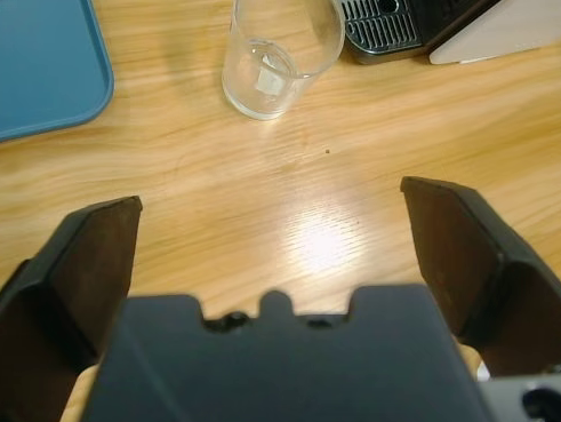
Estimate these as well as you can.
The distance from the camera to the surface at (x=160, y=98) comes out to 265 millimeters.
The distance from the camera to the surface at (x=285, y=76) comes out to 220 millimeters.
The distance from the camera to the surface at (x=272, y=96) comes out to 248 millimeters.
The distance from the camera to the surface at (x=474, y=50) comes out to 334 millimeters.
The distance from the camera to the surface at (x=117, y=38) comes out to 259 millimeters.
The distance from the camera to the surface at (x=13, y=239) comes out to 227 millimeters.
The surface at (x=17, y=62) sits 236 millimeters from the camera.
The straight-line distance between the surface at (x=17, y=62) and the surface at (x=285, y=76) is 192 millimeters.
